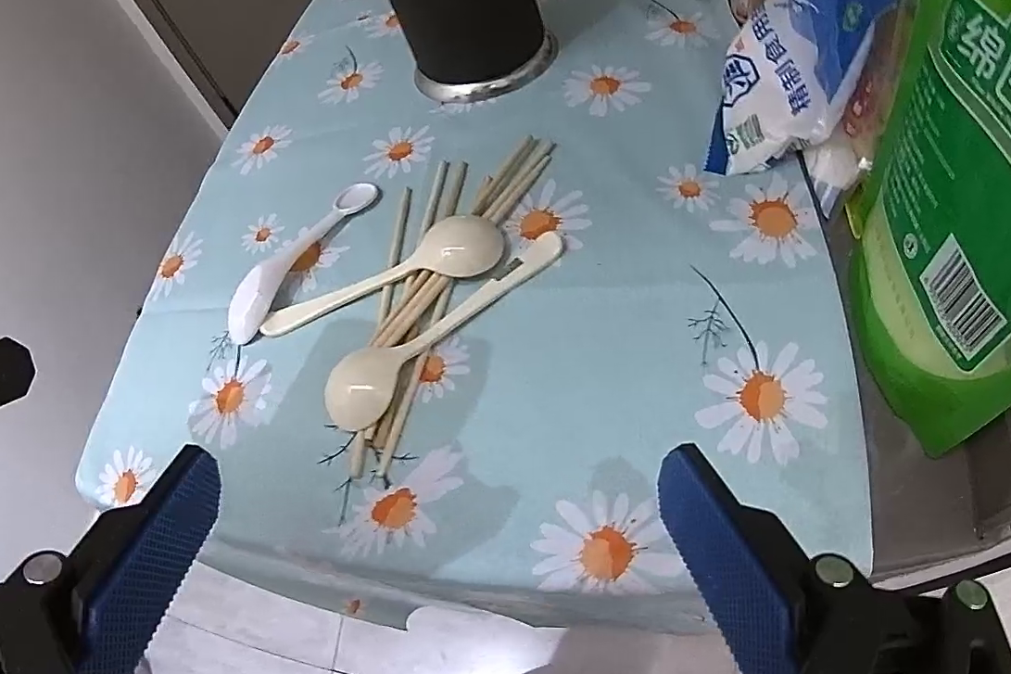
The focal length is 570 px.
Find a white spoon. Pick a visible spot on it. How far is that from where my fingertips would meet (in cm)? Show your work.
Where the fingertips would meet: at (438, 454), depth ≈ 12.9 cm
White spoon: at (252, 299), depth ≈ 33.8 cm
Forward = object depth - fingertip depth = 33.8 - 12.9 = 20.9 cm
Right of the fingertips ≈ -11.3 cm
Down from the fingertips ≈ -3.5 cm
Straight-line distance = √(forward² + right² + down²) = √(20.9² + (-11.3)² + (-3.5)²) = 24.0 cm
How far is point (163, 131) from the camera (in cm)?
168.6
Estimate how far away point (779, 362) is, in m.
0.23
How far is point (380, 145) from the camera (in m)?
0.41
